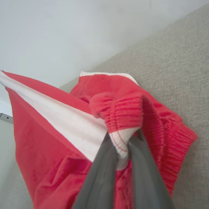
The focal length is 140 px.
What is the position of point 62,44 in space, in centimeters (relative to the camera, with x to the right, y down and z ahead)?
(-14.5, -20.8, 54.8)

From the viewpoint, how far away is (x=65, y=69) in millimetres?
638

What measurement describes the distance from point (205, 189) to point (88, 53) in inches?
21.02

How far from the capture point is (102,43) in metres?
0.495

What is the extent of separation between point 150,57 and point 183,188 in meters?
0.186

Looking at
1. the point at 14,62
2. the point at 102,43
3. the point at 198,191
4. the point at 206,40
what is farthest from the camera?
the point at 14,62

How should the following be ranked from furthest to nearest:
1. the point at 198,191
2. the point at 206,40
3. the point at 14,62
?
the point at 14,62 > the point at 206,40 > the point at 198,191

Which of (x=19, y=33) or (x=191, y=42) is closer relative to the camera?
(x=191, y=42)

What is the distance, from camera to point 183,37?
0.632 ft

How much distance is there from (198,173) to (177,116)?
49mm

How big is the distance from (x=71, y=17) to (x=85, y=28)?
4.7 cm

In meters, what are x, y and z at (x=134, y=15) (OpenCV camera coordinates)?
(0.083, -0.243, 0.397)

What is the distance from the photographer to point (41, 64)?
652 millimetres

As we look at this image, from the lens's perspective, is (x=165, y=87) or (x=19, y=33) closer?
(x=165, y=87)

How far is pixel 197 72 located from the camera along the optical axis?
13.9 centimetres

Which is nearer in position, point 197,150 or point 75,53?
point 197,150

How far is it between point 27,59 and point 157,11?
0.535 meters

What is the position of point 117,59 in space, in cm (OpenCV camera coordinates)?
(2.9, -9.7, 31.5)

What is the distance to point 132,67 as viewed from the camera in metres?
0.241

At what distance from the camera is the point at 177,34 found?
208 millimetres

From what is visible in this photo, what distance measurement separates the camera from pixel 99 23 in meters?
0.446

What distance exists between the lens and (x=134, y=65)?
0.241m

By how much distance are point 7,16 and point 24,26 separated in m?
0.056
